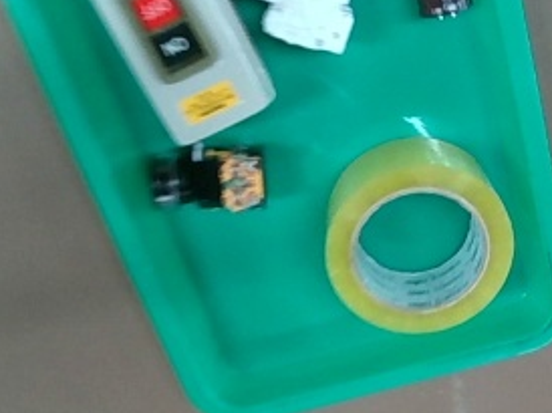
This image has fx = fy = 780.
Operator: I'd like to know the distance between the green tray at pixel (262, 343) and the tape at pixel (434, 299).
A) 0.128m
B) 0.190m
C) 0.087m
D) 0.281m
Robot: A) 0.128m
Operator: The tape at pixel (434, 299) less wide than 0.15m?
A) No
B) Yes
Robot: B) Yes
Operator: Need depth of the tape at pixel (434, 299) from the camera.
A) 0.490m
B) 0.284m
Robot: A) 0.490m
